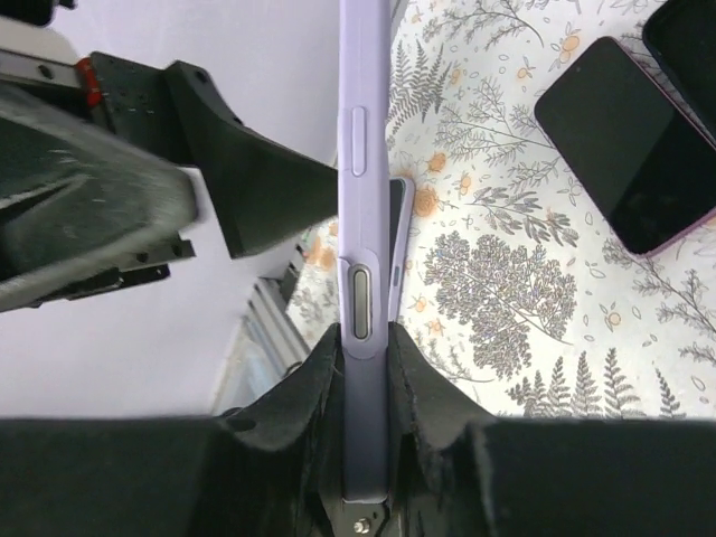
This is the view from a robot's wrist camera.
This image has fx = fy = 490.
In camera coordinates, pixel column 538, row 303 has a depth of 35.0 cm.
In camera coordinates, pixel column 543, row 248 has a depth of 35.4 cm.
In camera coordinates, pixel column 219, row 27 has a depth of 54.4 cm.
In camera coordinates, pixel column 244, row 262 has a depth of 71.7 cm.
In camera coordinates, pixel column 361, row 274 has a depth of 11.6 cm.
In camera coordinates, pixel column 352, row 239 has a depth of 11.7 cm.
